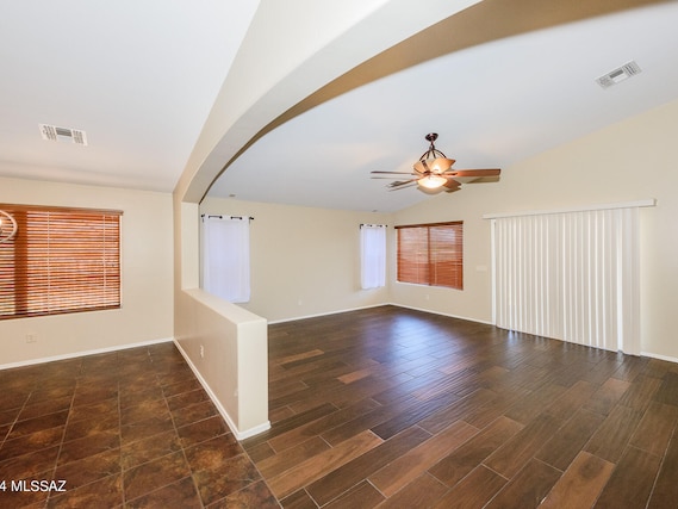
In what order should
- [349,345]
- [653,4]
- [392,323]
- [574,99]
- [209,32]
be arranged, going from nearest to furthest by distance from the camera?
[209,32], [653,4], [574,99], [349,345], [392,323]

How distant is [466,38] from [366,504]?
126 inches

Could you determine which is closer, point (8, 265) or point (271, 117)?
point (271, 117)

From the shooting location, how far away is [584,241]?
4335 mm

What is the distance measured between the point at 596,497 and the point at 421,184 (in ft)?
10.0

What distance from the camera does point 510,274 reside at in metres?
5.21

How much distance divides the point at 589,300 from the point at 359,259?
14.2 feet

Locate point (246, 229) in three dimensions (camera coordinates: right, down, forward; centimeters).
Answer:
(-173, -46, 552)

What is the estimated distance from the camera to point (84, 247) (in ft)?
13.9

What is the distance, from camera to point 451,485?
1836mm

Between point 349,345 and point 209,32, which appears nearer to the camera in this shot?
point 209,32

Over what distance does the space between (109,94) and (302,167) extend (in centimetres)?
251

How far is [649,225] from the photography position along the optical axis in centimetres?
383

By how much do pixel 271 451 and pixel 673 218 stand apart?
5299mm

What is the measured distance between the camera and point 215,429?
247 cm

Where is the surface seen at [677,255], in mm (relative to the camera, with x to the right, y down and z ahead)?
(4262, 17, 3638)

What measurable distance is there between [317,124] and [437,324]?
13.9ft

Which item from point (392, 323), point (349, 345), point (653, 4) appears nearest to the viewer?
point (653, 4)

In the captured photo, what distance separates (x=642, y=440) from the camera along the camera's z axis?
87.5 inches

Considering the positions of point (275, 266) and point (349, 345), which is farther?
point (275, 266)

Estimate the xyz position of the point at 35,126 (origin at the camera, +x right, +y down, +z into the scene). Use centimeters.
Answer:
(-254, -106, 250)

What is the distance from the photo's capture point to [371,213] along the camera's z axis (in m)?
7.37

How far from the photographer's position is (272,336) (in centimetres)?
501
